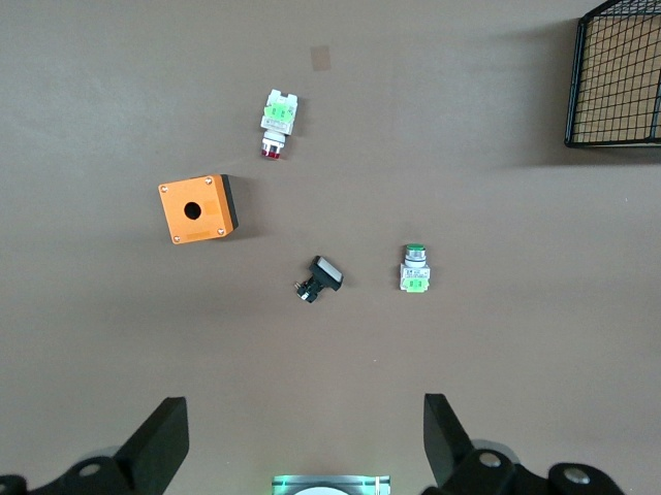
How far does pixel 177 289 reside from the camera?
23.35 inches

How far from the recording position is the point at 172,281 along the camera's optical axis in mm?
590

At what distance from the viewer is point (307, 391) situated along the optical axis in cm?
63.1

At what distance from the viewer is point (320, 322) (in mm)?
602

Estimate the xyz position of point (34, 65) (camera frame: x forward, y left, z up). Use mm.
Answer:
(522, 393, 245)

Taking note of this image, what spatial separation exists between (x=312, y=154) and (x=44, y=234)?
406 millimetres

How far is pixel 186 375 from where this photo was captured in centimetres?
62.7

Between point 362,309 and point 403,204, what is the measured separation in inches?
6.55

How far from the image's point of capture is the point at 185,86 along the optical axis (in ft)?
1.724

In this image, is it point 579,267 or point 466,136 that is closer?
point 466,136

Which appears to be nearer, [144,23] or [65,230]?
[144,23]

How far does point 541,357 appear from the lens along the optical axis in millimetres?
611

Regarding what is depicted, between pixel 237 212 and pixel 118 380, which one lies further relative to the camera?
pixel 118 380

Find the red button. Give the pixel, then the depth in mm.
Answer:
[276,123], 507 mm

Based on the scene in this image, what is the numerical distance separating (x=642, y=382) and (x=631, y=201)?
11.36 inches

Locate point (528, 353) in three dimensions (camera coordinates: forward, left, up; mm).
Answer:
(610, -298, -155)

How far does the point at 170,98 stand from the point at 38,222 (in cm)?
26.7

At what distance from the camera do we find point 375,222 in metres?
0.566
